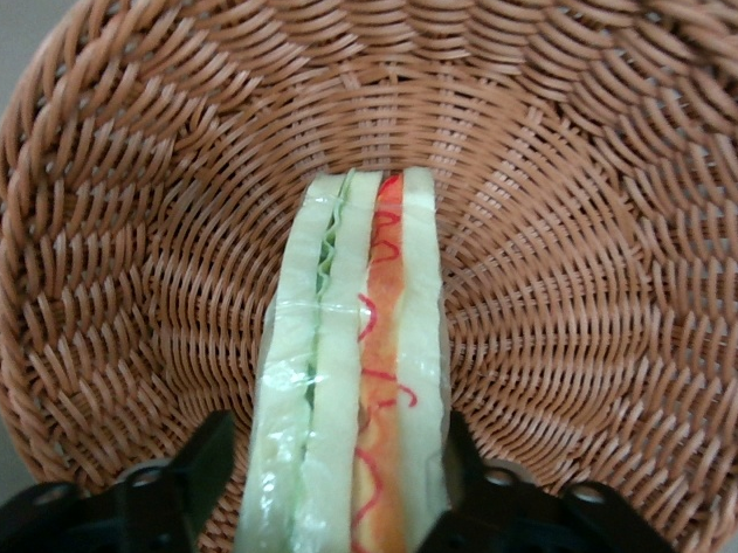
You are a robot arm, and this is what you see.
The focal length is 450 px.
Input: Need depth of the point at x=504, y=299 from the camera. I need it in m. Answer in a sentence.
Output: Its depth is about 0.191 m.
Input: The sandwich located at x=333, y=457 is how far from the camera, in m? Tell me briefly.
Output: About 0.110 m from the camera.
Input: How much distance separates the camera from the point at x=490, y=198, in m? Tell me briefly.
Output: Depth: 0.182 m.
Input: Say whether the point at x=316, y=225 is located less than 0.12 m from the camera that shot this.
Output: No
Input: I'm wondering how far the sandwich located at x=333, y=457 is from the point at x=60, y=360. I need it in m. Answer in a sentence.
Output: They're about 0.130 m apart.
